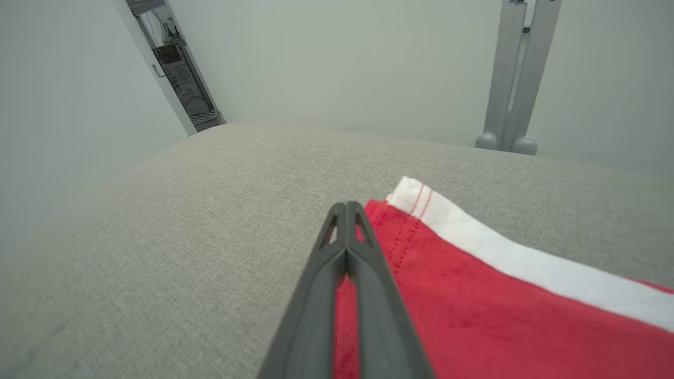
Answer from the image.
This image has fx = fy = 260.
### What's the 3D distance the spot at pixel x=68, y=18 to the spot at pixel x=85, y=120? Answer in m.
0.226

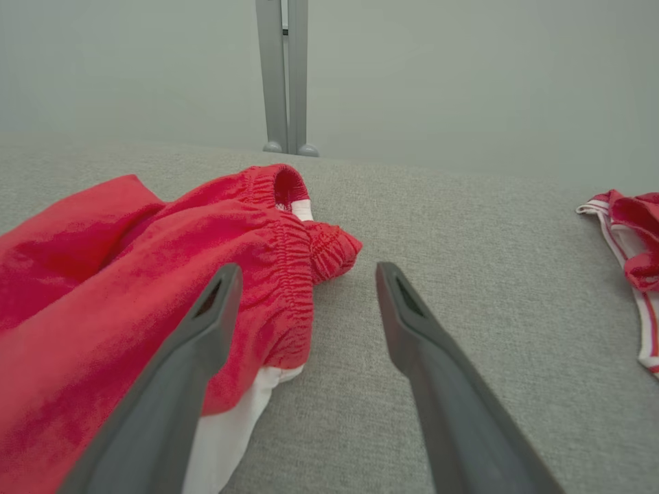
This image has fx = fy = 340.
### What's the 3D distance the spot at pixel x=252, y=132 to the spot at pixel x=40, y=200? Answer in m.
0.434

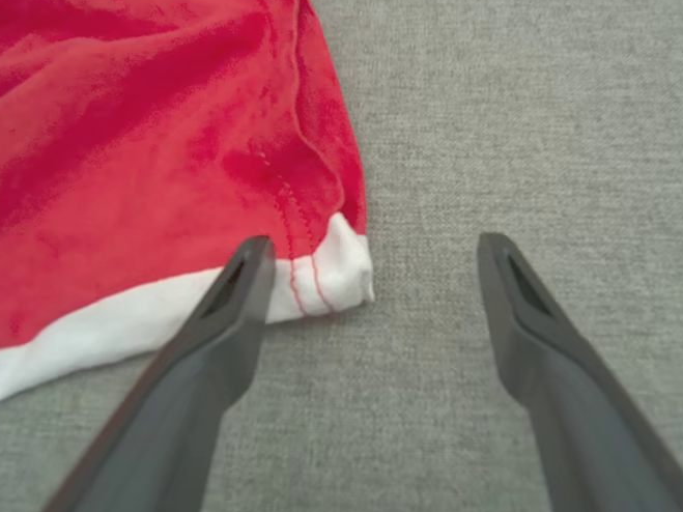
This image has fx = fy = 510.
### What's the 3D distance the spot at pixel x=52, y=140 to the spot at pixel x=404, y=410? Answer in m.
0.107

